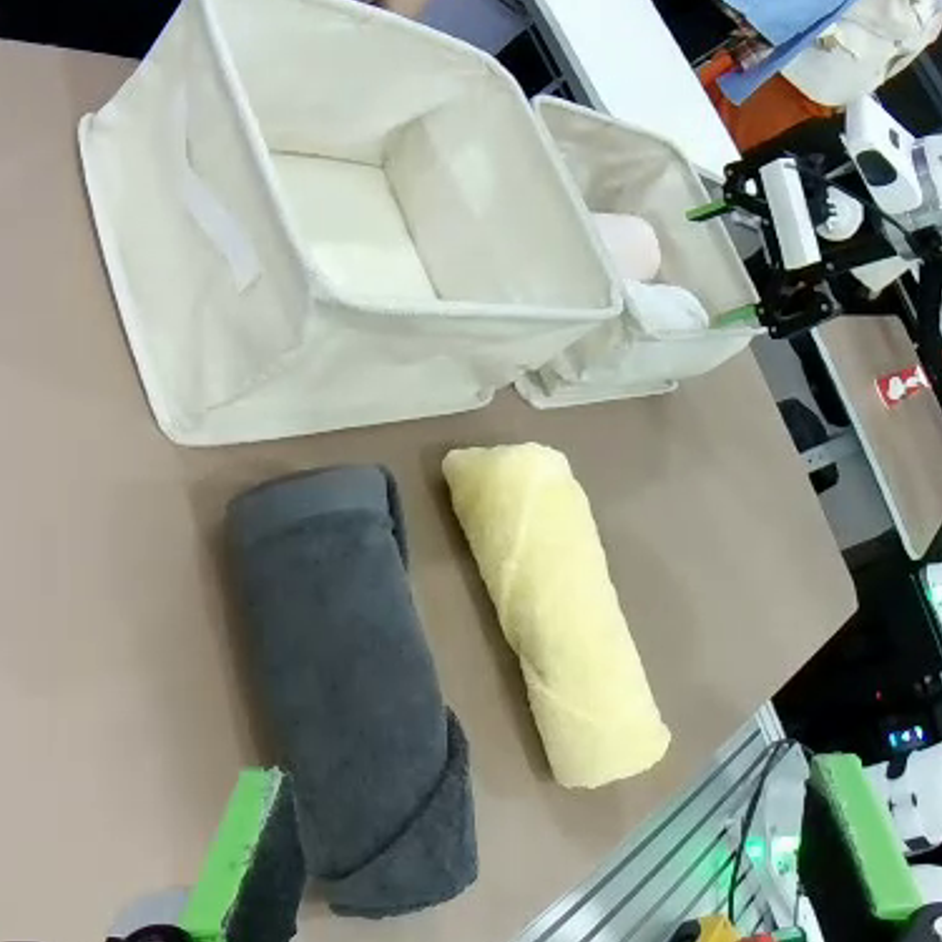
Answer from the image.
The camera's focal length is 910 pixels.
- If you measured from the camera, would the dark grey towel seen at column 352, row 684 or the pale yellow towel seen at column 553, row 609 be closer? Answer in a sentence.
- Of the two, the dark grey towel seen at column 352, row 684 and the pale yellow towel seen at column 553, row 609, the one nearest the camera is the dark grey towel.
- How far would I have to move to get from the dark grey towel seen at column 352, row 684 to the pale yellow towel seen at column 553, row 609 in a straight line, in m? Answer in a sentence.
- Measured in 3D, the distance from the dark grey towel seen at column 352, row 684 to the pale yellow towel seen at column 553, row 609 is 0.176 metres.
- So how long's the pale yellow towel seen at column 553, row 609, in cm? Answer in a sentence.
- The actual length of the pale yellow towel seen at column 553, row 609 is close to 21.4 centimetres.
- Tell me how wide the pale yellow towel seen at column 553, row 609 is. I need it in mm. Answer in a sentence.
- The span of the pale yellow towel seen at column 553, row 609 from edge to edge is 76 millimetres.
